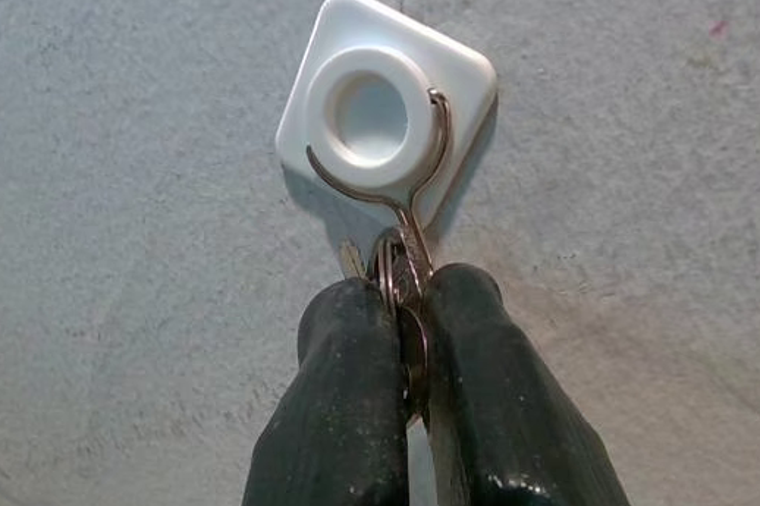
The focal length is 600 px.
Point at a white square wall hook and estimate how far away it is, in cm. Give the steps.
Pixel: (358, 109)
Endpoints: (299, 70), (465, 154)
Apparent size = √((465 - 299)² + (154 - 70)²) = 186 px
True size ≈ 4.0 cm
Distance from the camera = focal length · true size / apparent size = 600 · 4.0 / 186 = 12.9 cm
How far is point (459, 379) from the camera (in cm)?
7.1
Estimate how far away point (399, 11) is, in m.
0.119
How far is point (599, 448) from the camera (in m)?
0.066
